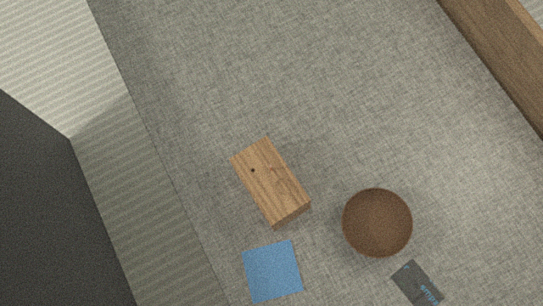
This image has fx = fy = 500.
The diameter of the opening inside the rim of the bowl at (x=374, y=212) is 12.4 cm.
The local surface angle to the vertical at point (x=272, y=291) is 90 deg.
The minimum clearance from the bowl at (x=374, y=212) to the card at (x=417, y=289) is 3.3 cm.
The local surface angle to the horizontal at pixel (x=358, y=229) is 0 deg.
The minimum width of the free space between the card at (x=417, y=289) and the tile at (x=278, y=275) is 15.7 cm.
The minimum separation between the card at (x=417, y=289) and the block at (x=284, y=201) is 18.8 cm.
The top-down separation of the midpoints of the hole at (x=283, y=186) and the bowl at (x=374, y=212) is 17.5 cm.
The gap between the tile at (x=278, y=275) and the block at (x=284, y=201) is 2.1 cm.
